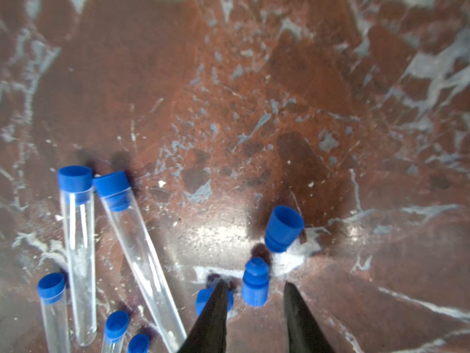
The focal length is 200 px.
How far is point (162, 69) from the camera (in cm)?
9.6
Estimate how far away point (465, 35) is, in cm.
6.8
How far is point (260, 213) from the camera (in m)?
0.108
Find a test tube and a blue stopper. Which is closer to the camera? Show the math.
Test tube: at (73, 175), depth ≈ 11.5 cm
Blue stopper: at (285, 226), depth ≈ 9.0 cm
Compare the depths: 9.0 < 11.5
Closer: blue stopper
